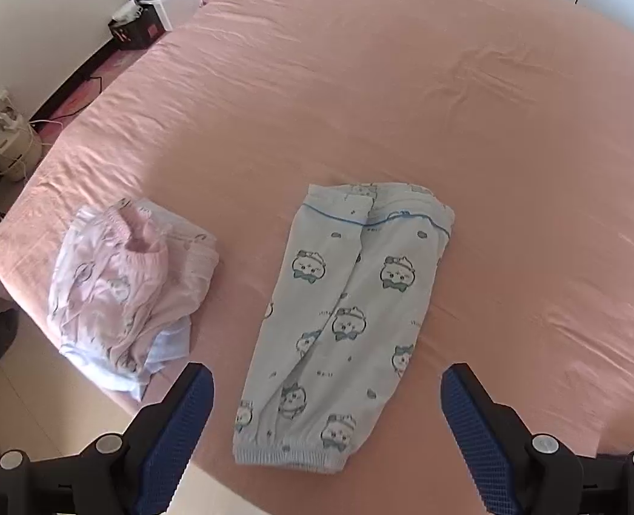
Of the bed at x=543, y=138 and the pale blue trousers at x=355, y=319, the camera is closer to the pale blue trousers.
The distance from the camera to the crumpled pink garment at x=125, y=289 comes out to 39.9 centimetres.
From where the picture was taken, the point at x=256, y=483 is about 38.4 centimetres away.
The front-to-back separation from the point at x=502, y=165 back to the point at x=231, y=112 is 9.4 centimetres.
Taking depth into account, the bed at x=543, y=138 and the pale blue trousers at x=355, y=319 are 50.6 centimetres apart.
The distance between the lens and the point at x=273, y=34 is 75.0 centimetres.
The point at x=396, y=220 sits 43.5 centimetres from the camera.
